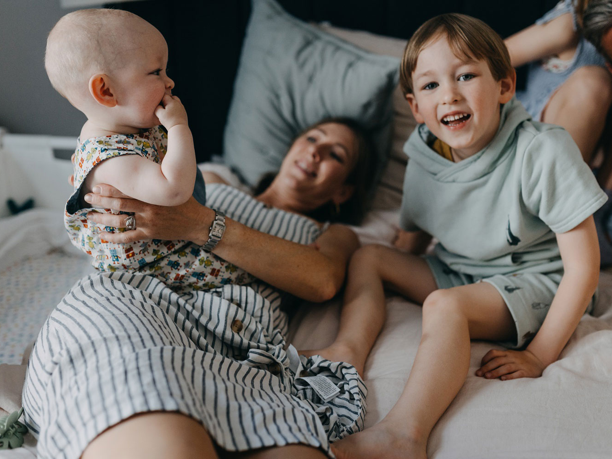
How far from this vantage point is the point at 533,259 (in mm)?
1107

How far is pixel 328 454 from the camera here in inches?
28.1

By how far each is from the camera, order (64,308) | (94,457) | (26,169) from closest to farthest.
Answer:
(94,457) < (64,308) < (26,169)

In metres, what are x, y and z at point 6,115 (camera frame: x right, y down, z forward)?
(-0.89, -0.34, 1.49)

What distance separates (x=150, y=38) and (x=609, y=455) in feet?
3.17

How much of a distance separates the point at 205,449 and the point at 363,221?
3.45ft

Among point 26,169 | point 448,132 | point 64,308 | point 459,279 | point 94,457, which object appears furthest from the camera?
point 26,169

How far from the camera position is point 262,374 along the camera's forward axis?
86 cm

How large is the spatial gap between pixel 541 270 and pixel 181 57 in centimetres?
134

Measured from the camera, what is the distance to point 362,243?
4.81 ft

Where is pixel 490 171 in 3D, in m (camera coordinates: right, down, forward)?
(0.40, -0.12, 1.08)

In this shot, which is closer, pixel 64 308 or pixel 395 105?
pixel 64 308

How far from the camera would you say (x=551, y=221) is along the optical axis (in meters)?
0.99

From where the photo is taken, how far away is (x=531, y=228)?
3.49 feet

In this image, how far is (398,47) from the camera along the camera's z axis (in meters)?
1.69

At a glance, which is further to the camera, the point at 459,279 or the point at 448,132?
the point at 459,279

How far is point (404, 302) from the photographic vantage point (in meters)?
1.24

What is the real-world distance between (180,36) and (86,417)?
4.62 feet

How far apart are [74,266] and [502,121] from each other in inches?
48.0

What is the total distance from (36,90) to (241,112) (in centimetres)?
62

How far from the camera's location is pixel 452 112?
974mm

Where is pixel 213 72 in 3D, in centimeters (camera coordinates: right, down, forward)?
(-34, -57, 183)

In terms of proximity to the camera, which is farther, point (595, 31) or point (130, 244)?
point (595, 31)
